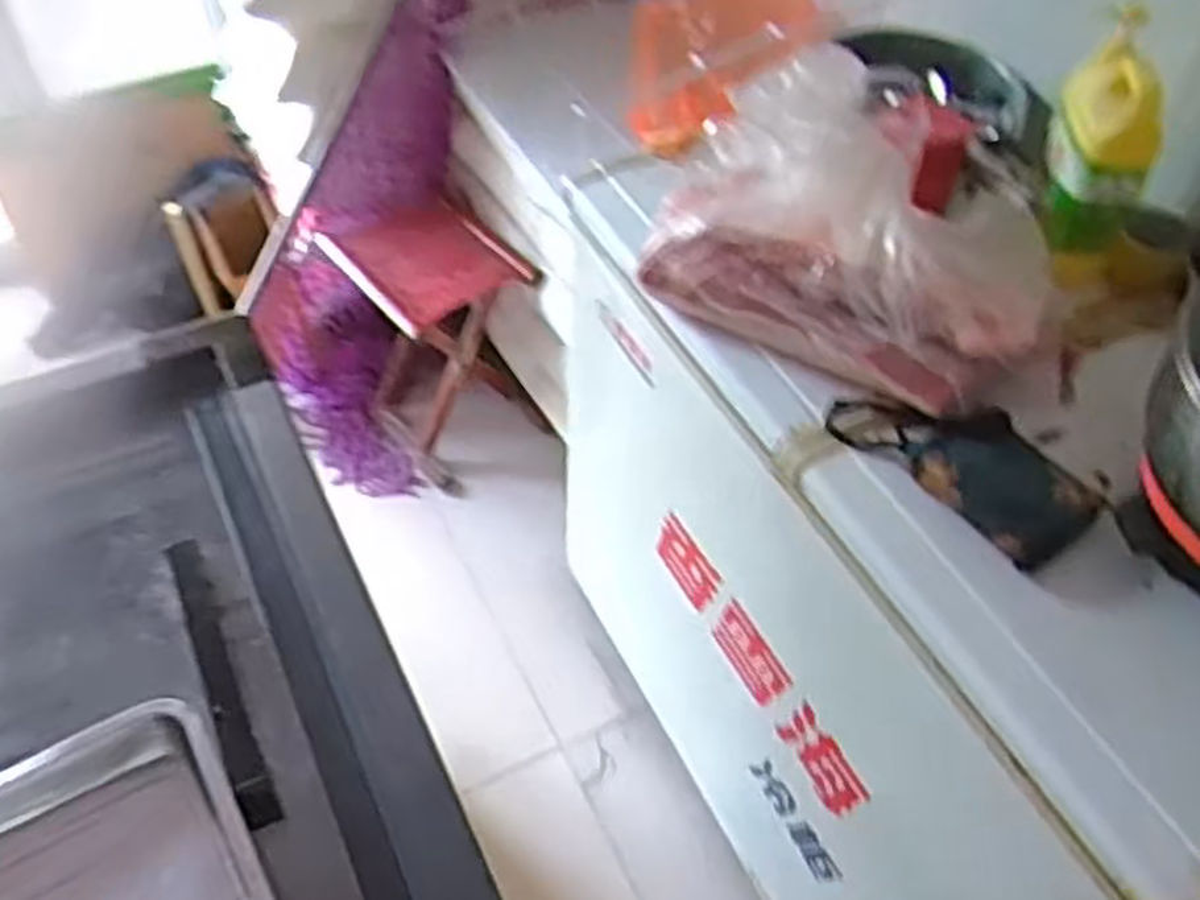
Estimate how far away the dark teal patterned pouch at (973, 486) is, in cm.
91.3
